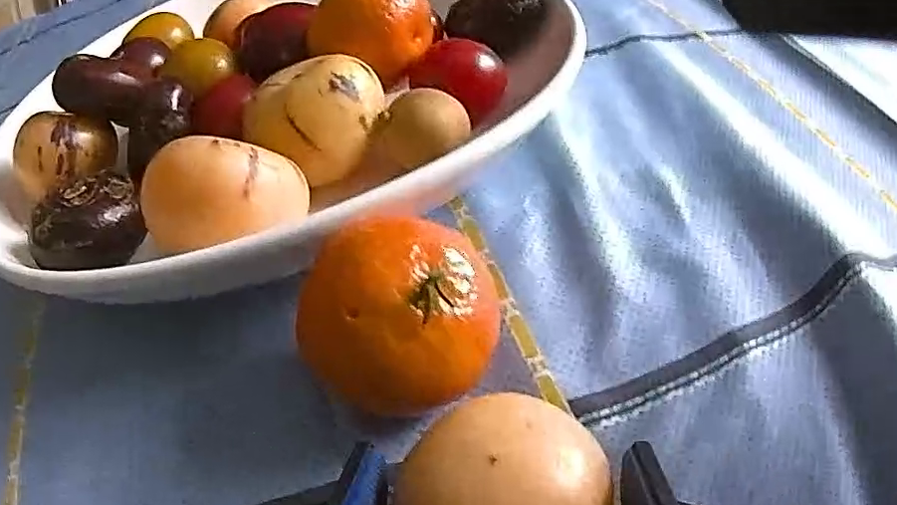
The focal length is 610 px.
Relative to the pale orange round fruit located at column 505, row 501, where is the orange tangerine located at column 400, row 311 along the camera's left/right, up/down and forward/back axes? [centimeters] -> left: 2.1, up: 3.2 and forward: 1.9
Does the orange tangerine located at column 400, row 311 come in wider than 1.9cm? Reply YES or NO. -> YES
